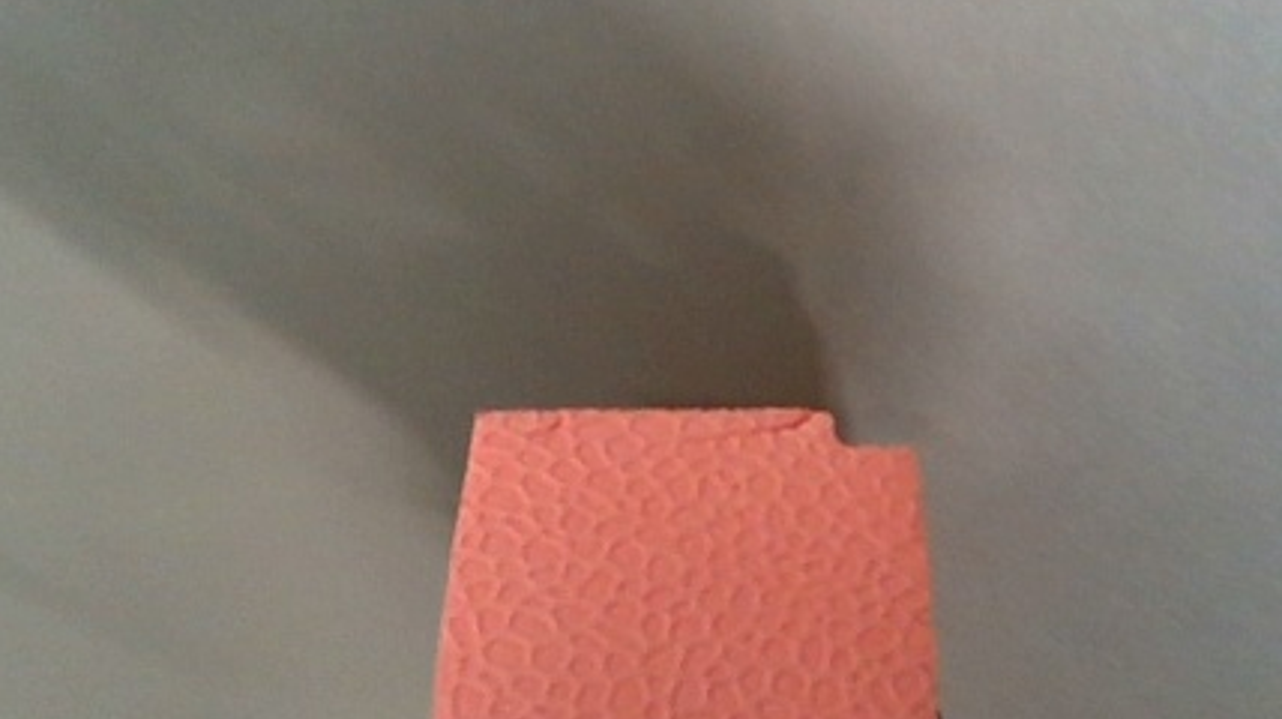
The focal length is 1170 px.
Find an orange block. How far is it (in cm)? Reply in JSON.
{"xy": [690, 684], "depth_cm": 13.6}
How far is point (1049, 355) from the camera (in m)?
0.177
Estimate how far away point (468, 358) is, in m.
0.195
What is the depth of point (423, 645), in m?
0.235
